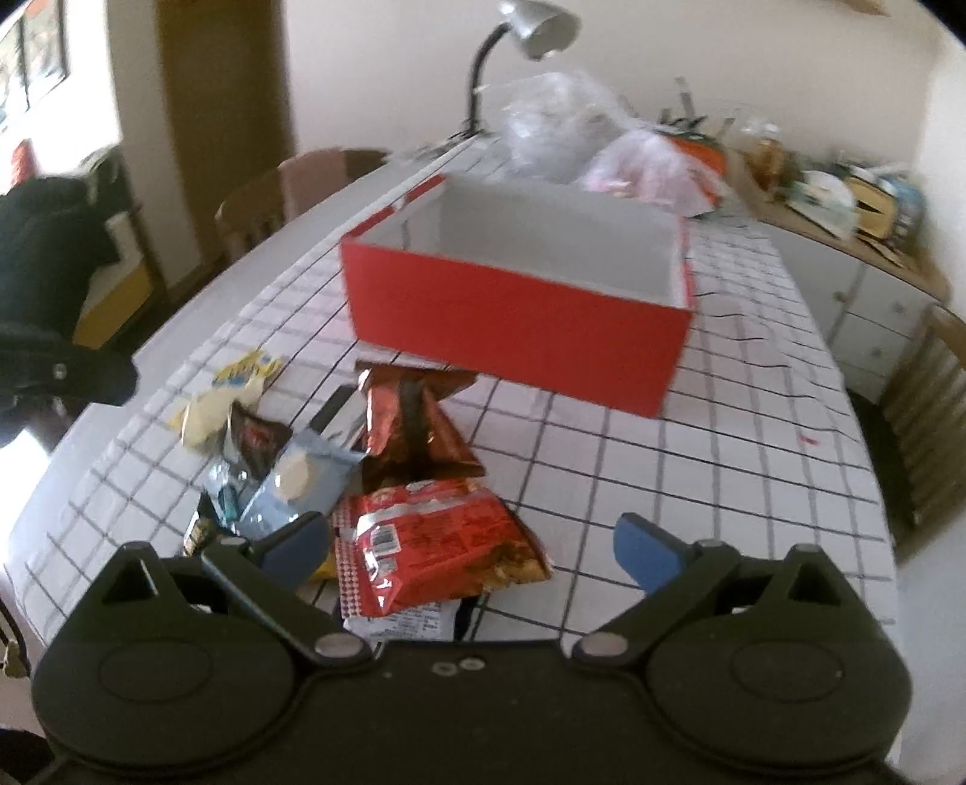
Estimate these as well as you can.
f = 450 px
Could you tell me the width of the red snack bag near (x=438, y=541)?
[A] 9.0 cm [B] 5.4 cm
A
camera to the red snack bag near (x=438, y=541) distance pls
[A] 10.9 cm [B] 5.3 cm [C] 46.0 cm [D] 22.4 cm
D
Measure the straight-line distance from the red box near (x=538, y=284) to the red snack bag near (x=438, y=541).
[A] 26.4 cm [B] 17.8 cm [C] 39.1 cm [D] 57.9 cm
B
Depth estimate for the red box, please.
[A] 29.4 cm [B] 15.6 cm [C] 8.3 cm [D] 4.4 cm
A
